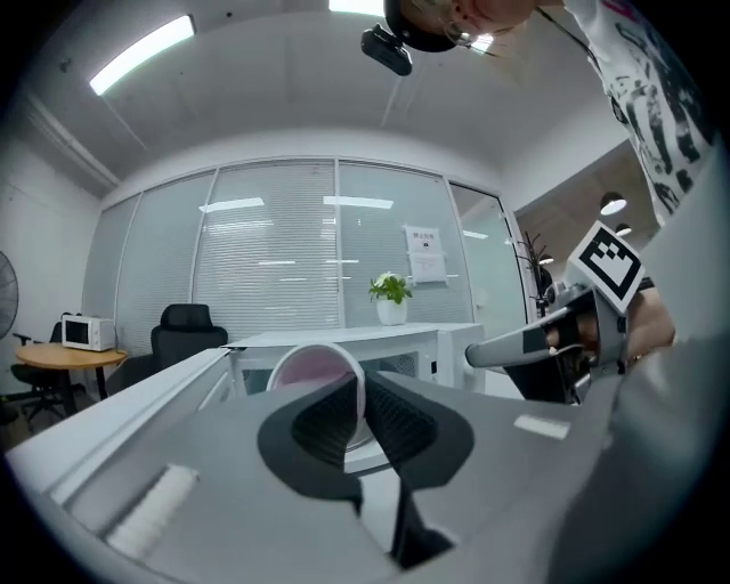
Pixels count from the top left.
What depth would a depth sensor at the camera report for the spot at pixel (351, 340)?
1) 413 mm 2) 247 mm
2) 247 mm
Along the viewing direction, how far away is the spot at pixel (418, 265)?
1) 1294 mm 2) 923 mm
1) 1294 mm
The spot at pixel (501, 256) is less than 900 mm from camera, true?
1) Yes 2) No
2) No
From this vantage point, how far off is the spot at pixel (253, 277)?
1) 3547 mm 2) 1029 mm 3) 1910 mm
2) 1029 mm
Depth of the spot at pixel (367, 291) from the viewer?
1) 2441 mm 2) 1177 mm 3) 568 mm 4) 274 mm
2) 1177 mm
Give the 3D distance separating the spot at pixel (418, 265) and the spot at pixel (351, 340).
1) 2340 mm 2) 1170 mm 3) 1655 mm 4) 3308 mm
2) 1170 mm
